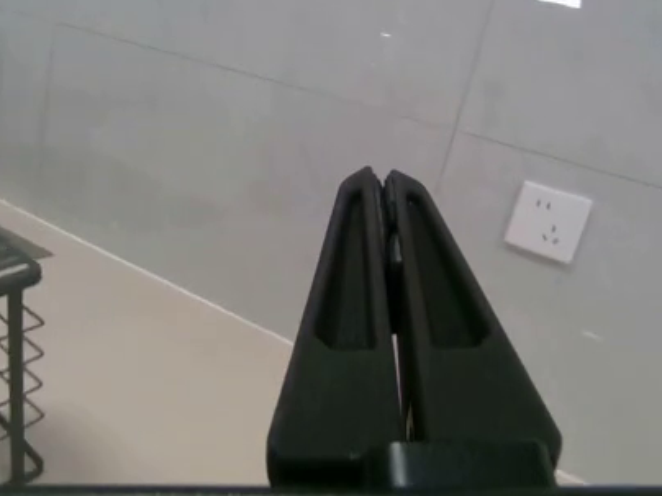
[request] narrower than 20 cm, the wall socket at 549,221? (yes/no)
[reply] Yes
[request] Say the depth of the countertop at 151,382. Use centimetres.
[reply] The z-distance from the camera to the countertop at 151,382 is 59.8 cm.
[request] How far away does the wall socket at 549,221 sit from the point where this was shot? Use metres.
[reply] The wall socket at 549,221 has a depth from the camera of 0.678 m.
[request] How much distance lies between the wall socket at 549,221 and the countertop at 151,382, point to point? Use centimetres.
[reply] distance from the wall socket at 549,221 to the countertop at 151,382 is roughly 51.6 cm
